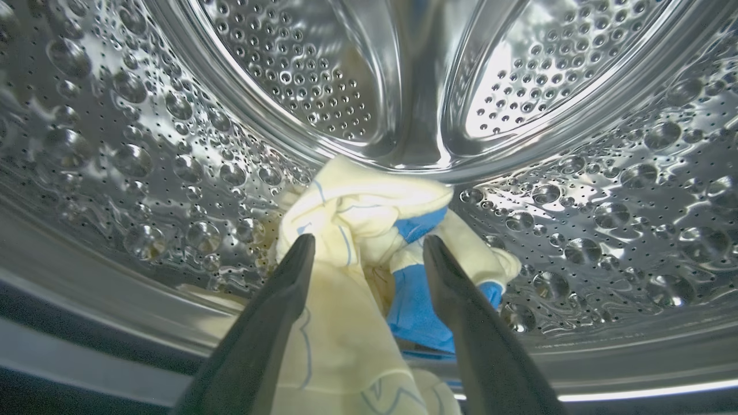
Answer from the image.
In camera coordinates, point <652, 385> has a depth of 11 cm.
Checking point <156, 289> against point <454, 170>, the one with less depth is point <156, 289>.
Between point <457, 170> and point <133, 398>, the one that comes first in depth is point <133, 398>.
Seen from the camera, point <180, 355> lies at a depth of 12 cm.
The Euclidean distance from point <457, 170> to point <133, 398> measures 31 cm.
